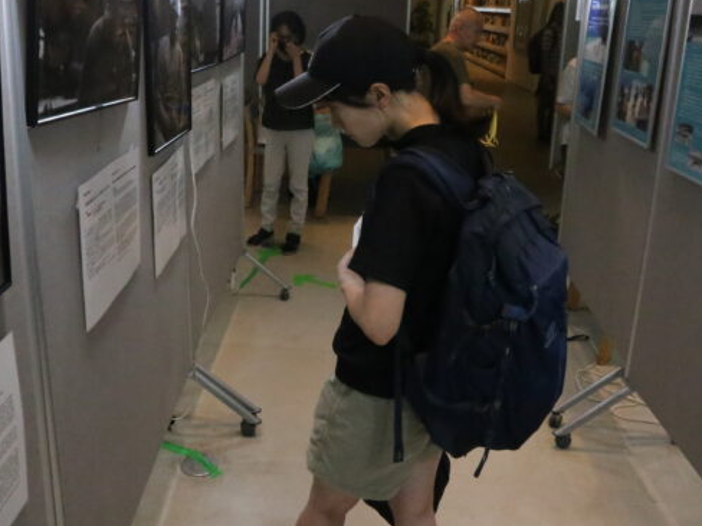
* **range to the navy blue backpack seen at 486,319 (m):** 1.5
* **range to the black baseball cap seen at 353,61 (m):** 1.6
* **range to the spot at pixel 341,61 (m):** 1.6
